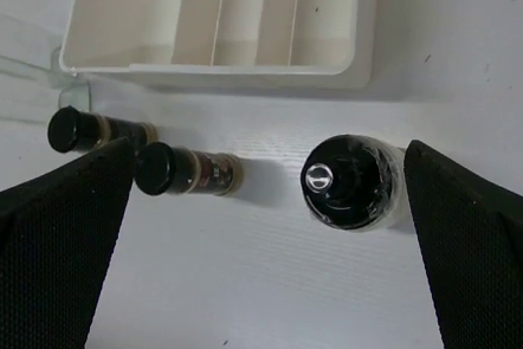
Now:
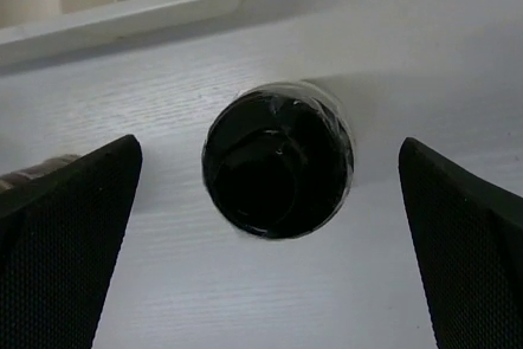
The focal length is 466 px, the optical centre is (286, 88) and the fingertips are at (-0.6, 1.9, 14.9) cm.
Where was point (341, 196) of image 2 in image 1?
[376, 211]
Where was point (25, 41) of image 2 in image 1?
[228, 76]
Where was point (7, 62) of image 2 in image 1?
[214, 86]
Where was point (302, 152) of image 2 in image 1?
[359, 175]
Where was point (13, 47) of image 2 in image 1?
[221, 78]
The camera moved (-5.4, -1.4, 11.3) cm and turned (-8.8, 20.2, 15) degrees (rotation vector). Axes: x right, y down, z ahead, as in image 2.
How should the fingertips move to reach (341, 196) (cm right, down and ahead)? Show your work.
Same point in image 1: (376, 211)
Lens distortion: small
Without the rotation = (376, 211) rotated by (8.8, -20.2, -15) degrees = (230, 131)
Shift in x = 230 - 341 = -111 px
Pixels from centre = 230 - 286 = -56 px
Depth = (focal length * move right - pixels from centre * move ahead) / shift = (466 * (-5.4) - (-56) * 11.3) / (-111) = (-2516.4 - (-632.8)) / (-111) = -1883.6 / (-111) = 17.0 cm
Right of the camera = (x - centre x) * depth / focal length = (341 - 286) * 17.0 / 466 = 2.0 cm
Down from the camera = (y - centre y) * depth / focal length = (196 - 88) * 17.0 / 466 = 3.9 cm
From the fingertips = (right, down, depth) - fingertips = (2.0, 3.9, 17.0) - (-0.6, 1.9, 14.9) = (2.6, 2.0, 2.1) cm
If I closed now, would that point be between the fingertips? no
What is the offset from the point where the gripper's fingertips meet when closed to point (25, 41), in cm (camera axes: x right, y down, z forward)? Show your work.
Same point in image 1: (228, 76)
Lens distortion: small, but the shift is too small to rely on once the turn is undone
Depth: about 21.2 cm
Right of the camera = (x - centre x) * depth / focal length = (25 - 286) * 21.2 / 466 = -11.9 cm
Down from the camera = (y - centre y) * depth / focal length = (41 - 88) * 21.2 / 466 = -2.1 cm
From the fingertips = (right, down, depth) - fingertips = (-11.9, -2.1, 21.2) - (-0.6, 1.9, 14.9) = (-11.3, -4.0, 6.3) cm
If I closed now, would that point be between the fingertips? no
